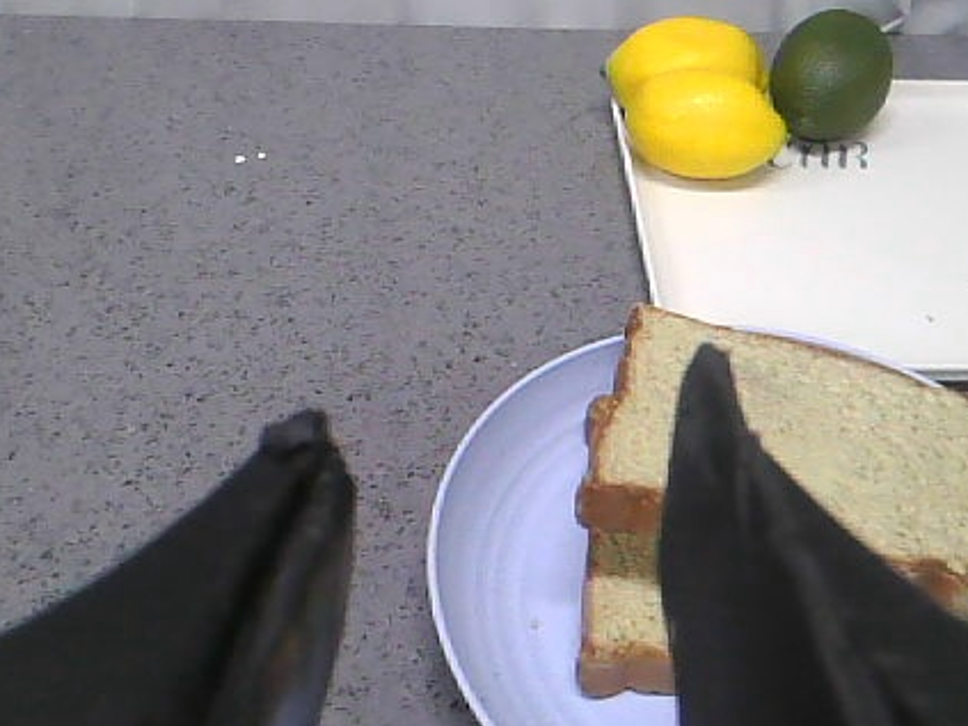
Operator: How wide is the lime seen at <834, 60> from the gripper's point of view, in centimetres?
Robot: 6.4
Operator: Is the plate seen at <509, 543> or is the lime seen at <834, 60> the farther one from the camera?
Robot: lime
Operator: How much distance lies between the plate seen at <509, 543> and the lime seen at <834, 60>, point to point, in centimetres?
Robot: 34.5
